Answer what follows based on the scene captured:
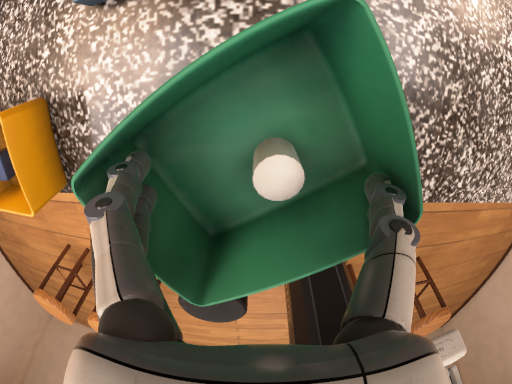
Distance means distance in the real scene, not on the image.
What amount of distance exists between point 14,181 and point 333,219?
0.385 m

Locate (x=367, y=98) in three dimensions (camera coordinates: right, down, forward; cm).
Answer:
(5.9, -5.0, 10.1)

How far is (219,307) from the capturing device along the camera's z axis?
0.828 metres

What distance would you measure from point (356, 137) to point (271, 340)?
3.007 metres

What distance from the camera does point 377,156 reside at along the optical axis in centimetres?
13.3

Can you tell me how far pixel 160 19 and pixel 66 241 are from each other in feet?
7.803

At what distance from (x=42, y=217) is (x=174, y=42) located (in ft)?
7.939

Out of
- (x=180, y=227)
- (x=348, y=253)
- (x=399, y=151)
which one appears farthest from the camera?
(x=180, y=227)

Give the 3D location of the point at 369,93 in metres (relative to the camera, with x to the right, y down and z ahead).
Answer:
(0.057, -0.050, 0.094)

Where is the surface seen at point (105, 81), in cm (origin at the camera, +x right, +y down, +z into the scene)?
(-11.9, -8.7, 13.2)

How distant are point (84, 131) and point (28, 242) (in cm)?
315.5

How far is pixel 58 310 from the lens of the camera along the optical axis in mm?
1055

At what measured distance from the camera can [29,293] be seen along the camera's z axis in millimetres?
2373

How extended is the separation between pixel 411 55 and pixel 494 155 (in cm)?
18.4

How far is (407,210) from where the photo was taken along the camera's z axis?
0.356 feet

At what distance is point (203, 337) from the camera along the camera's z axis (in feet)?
7.975

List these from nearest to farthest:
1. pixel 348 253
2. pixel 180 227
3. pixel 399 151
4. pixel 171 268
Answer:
pixel 399 151, pixel 348 253, pixel 171 268, pixel 180 227

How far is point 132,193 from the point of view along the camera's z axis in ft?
0.281

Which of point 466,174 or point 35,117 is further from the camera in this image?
point 466,174

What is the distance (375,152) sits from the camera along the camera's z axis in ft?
0.439

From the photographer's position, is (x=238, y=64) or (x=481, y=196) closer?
(x=238, y=64)

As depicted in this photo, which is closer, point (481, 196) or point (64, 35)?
point (64, 35)

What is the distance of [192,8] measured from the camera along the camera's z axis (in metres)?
0.109
